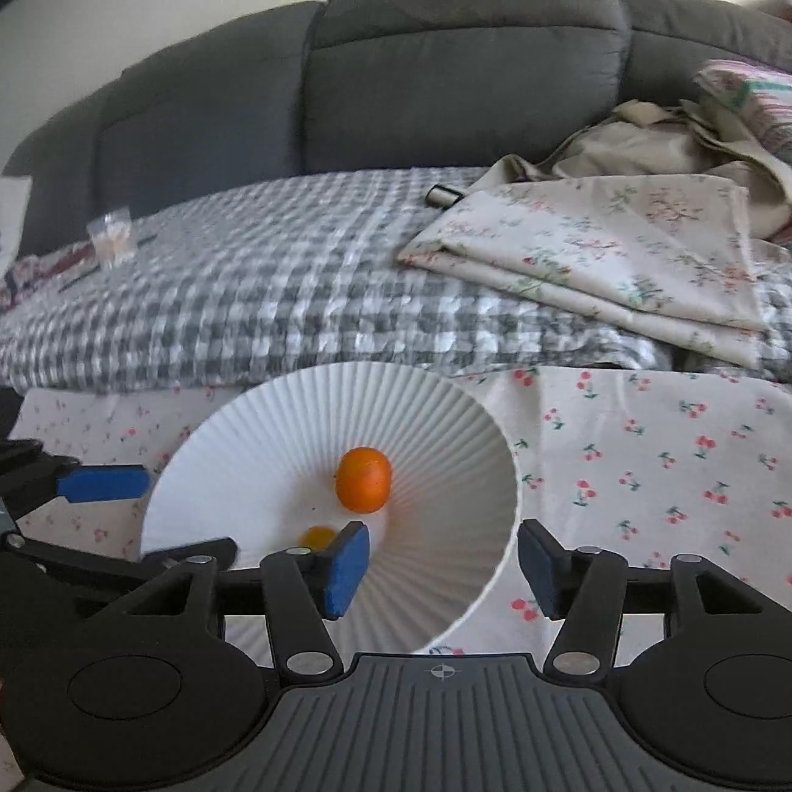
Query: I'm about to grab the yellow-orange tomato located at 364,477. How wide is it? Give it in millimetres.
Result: 31
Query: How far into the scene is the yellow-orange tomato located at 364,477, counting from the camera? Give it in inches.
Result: 9.6
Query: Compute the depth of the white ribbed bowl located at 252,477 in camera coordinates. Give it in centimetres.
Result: 26.7
